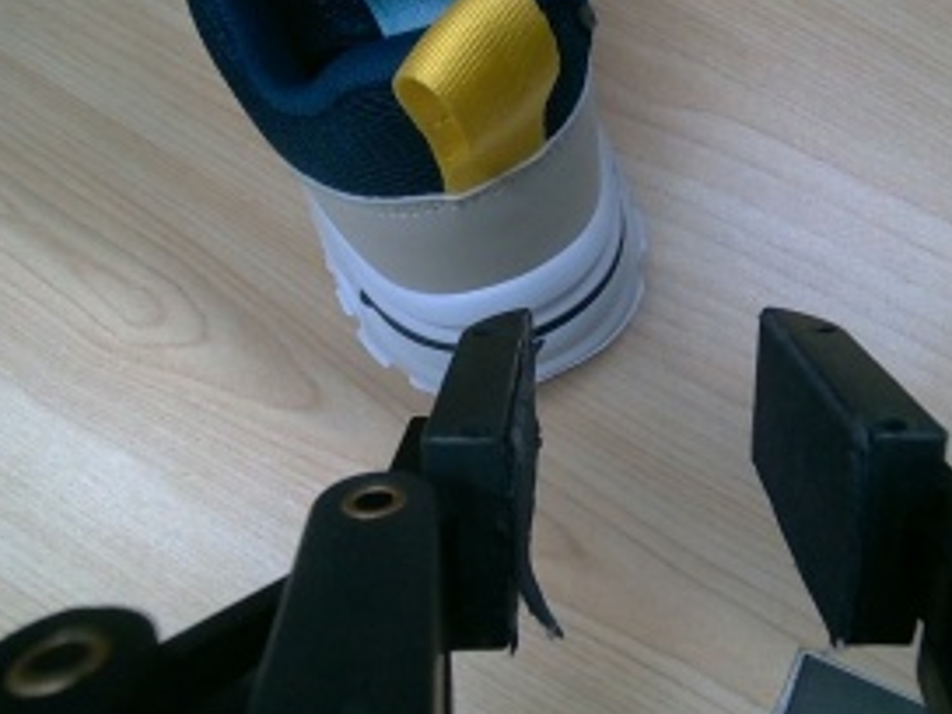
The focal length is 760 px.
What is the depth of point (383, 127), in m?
0.120
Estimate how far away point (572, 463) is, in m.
0.200
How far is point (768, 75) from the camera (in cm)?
22.8
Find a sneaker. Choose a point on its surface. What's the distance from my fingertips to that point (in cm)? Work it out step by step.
Where the fingertips would meet: at (643, 359), depth ≈ 11.2 cm
Sneaker: at (432, 201), depth ≈ 13.8 cm
Ahead = object depth − fingertip depth = 13.8 − 11.2 = 2.6 cm
Right of the fingertips ≈ -3.6 cm
Down from the fingertips ≈ -2.7 cm
Distance = √(ahead² + right² + down²) = √(2.6² + (-3.6)² + (-2.7)²) = 5.2 cm
